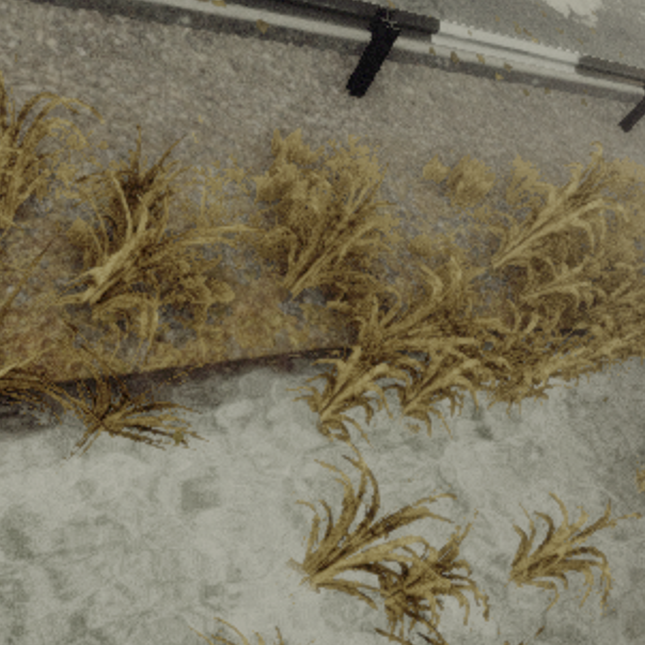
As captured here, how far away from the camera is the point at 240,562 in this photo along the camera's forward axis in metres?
4.92

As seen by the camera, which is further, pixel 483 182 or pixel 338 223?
pixel 483 182

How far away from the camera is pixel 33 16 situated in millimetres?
6311

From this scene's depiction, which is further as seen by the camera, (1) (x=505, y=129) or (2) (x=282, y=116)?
(1) (x=505, y=129)

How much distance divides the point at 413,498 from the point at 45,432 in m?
2.76

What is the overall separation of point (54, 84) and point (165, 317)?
2.29 metres

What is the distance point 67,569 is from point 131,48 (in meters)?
4.54

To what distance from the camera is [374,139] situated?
738cm

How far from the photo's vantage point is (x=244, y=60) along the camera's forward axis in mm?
7174

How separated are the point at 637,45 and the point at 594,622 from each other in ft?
33.7

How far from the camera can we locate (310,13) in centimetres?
687

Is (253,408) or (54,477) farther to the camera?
(253,408)

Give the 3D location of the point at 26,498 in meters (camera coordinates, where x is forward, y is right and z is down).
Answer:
(4.70, -1.82, 1.11)

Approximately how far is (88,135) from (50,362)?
201 cm

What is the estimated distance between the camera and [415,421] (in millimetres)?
6051

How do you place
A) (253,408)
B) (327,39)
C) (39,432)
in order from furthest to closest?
(327,39) → (253,408) → (39,432)

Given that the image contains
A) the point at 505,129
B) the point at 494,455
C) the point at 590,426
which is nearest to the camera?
the point at 494,455

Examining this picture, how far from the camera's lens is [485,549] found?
5.60 meters

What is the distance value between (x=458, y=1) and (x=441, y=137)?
2916 millimetres

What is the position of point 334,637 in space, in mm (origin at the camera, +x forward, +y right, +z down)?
(4846, 117, 2200)

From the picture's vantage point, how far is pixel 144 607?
4.58 m

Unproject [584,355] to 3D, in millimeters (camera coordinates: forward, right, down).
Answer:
(6536, 2647, 332)

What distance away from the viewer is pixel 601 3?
1182cm
